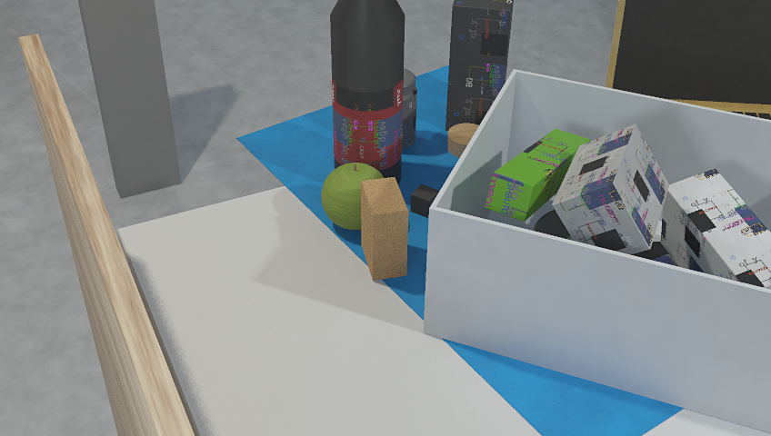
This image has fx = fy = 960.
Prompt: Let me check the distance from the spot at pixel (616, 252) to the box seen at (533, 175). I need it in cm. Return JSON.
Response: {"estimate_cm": 12.6}

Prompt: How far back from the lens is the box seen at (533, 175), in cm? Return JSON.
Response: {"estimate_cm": 96.3}

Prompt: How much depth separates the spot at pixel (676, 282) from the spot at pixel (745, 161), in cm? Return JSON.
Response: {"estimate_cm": 23.0}

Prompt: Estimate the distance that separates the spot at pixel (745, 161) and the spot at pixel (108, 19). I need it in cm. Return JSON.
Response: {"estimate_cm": 168.2}

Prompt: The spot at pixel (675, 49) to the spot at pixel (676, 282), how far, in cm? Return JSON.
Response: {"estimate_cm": 58.4}

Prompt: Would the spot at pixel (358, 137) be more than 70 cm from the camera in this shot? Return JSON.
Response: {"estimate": true}

